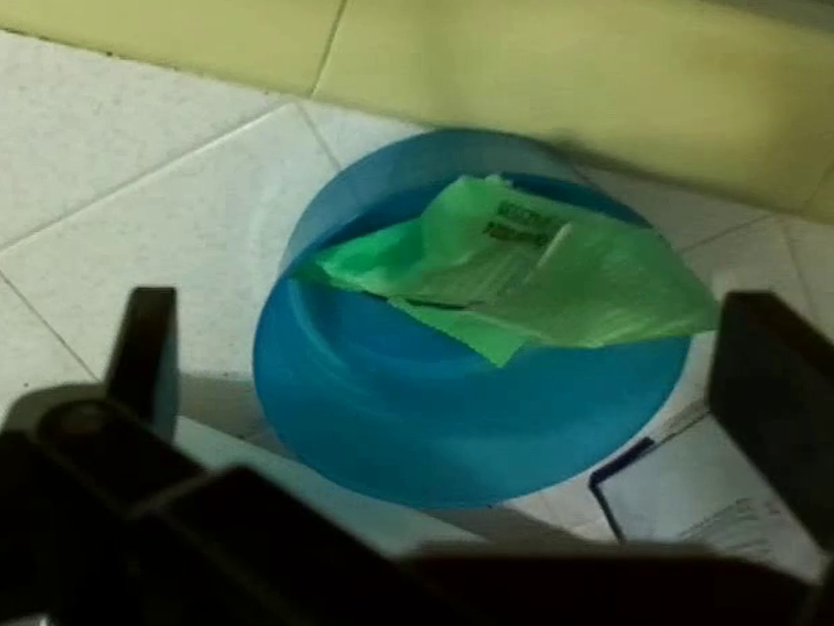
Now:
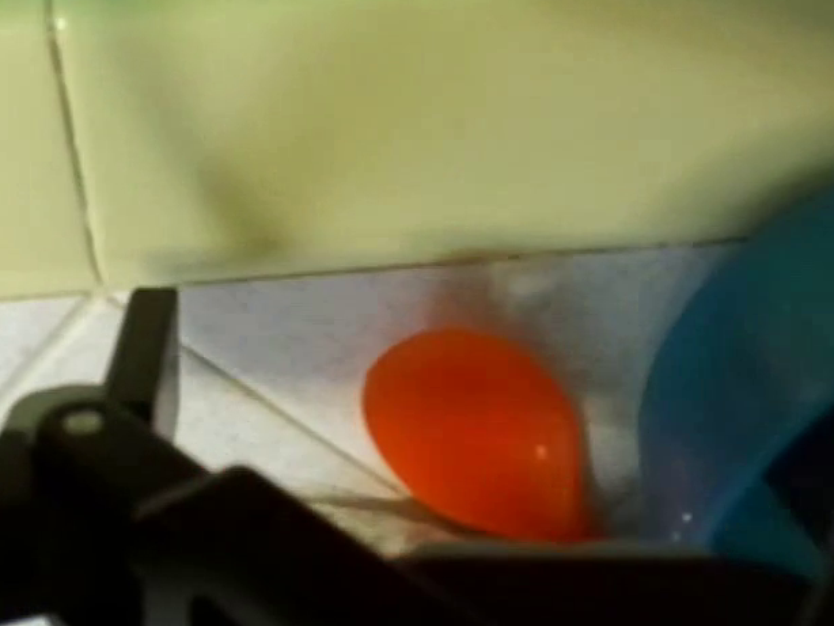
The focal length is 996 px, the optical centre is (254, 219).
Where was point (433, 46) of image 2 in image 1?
out of view
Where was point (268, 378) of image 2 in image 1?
out of view
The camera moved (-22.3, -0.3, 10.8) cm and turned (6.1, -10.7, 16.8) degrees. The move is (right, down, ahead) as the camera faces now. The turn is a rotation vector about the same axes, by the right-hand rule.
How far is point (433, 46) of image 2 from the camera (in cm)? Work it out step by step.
Match in image 1: out of view, so can't triangulate
Estimated depth: about 15.0 cm
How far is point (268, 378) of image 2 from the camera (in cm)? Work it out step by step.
Match in image 1: out of view, so can't triangulate
Estimated depth: about 18.3 cm
